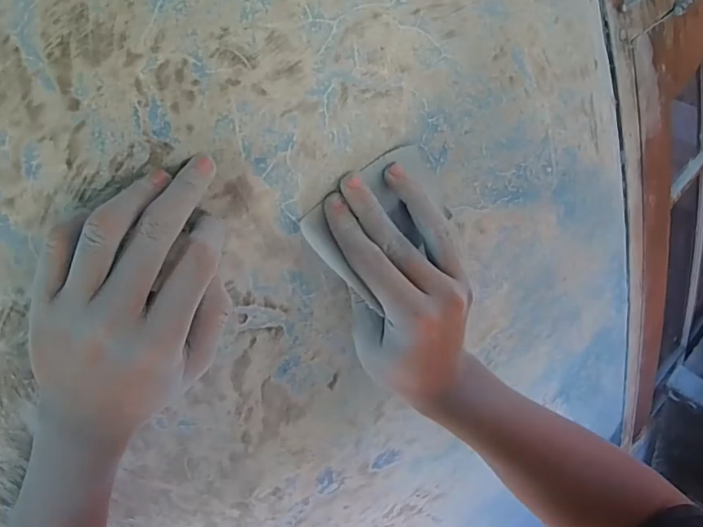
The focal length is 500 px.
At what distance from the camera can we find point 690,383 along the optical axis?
76.7 cm

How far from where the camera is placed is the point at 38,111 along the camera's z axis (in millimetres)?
198

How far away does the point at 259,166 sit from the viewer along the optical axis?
27.0cm

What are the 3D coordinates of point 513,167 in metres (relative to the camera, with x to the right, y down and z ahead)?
(0.126, -0.074, 0.371)

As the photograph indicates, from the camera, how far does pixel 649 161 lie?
19.05 inches

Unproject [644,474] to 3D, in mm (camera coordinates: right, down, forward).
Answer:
(225, 172, 321)

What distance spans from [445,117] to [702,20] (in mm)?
415

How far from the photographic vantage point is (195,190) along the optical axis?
9.22 inches

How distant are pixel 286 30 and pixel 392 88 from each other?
0.077m

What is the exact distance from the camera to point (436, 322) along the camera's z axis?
0.299 meters

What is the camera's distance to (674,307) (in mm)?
814

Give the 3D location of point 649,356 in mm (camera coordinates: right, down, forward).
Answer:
(515, 172, 757)

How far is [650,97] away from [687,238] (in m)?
0.381

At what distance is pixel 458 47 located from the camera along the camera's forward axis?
0.972ft

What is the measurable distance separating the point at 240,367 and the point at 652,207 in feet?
1.660

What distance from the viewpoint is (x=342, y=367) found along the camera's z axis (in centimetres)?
37.6
